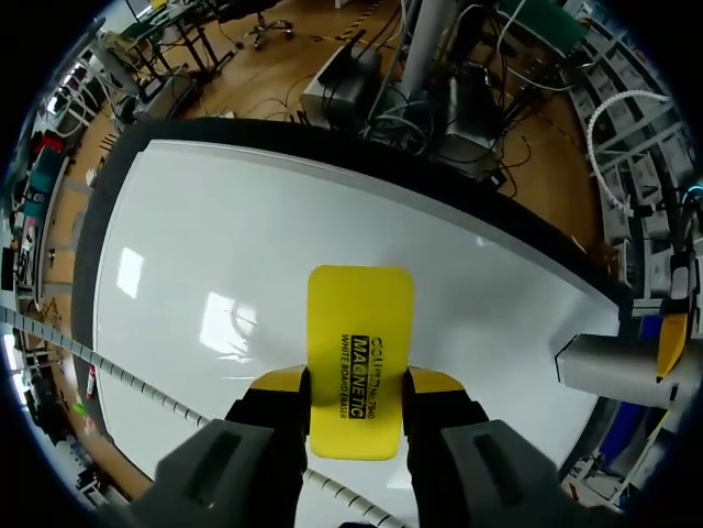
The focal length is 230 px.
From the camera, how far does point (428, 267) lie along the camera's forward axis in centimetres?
20.1

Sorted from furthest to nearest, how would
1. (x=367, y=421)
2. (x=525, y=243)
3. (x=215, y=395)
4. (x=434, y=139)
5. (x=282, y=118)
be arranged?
(x=282, y=118) > (x=434, y=139) > (x=525, y=243) > (x=215, y=395) > (x=367, y=421)

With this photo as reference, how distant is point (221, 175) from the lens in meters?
0.202

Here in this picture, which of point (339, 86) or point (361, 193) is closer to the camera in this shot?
point (361, 193)

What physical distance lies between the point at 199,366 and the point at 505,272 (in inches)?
13.07

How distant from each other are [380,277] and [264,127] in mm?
235

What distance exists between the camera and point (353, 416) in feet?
0.299

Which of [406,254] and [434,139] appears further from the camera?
[434,139]

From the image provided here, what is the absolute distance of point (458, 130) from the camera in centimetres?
69.8

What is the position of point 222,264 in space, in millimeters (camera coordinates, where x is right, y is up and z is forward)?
(-128, 5, 195)

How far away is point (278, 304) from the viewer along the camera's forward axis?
0.194 m

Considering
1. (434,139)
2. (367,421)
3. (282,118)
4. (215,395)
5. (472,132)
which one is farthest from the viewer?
(282,118)

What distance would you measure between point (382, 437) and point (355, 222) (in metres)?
0.166

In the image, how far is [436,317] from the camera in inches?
7.76

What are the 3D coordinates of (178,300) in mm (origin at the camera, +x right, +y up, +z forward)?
(-188, -33, 189)

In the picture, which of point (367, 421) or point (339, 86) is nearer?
point (367, 421)

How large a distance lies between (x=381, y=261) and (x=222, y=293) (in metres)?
0.152

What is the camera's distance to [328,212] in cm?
20.2

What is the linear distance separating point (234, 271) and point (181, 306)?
0.078 m

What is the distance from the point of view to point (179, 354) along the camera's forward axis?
0.602 ft

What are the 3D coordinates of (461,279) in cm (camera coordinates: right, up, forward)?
(9.8, -1.0, 20.1)

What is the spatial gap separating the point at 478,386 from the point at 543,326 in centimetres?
10.7

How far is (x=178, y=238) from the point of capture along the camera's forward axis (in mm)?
194
